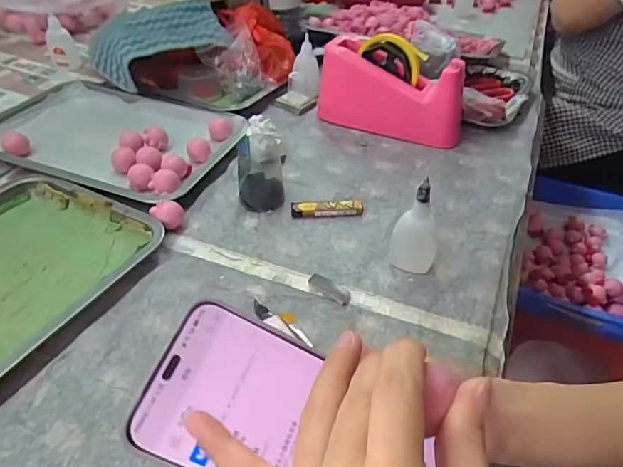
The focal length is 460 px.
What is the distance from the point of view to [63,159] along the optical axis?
0.612 meters

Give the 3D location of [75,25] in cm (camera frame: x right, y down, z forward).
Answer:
(-47.6, -41.9, 97.0)

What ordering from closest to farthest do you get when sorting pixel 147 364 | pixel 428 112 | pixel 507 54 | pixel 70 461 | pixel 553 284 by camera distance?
pixel 70 461 < pixel 147 364 < pixel 428 112 < pixel 553 284 < pixel 507 54

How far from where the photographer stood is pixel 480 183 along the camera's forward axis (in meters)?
0.577

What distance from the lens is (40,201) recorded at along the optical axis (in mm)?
537

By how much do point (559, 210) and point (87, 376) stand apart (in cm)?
93.6

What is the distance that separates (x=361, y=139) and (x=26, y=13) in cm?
69.8

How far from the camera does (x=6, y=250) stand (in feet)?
1.584

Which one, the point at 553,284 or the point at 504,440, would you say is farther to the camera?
the point at 553,284

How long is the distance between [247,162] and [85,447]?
0.332 meters

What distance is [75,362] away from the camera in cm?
37.9

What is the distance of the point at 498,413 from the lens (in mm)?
275

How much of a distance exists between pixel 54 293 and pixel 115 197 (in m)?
0.127

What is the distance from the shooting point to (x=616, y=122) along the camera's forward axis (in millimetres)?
945

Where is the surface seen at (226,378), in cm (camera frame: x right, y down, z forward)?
(-4.0, 6.9, 22.1)

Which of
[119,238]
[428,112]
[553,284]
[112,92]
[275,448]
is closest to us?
[275,448]

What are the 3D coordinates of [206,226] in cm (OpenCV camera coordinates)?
(-11.5, -0.8, 51.5)

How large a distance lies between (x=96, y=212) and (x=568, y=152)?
0.919m

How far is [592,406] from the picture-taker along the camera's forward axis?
0.962ft

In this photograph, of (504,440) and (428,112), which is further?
(428,112)

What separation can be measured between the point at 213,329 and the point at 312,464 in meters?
0.091

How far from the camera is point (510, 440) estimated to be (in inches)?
10.82
